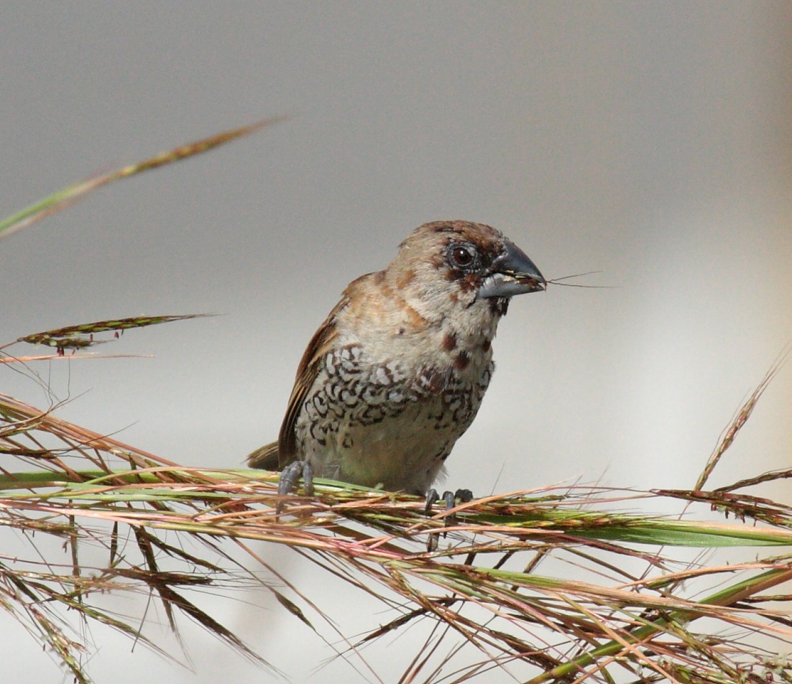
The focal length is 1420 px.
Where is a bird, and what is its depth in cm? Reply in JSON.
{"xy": [402, 363], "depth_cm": 29.5}
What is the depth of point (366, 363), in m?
0.30
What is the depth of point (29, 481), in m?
0.20
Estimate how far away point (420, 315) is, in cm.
29.6
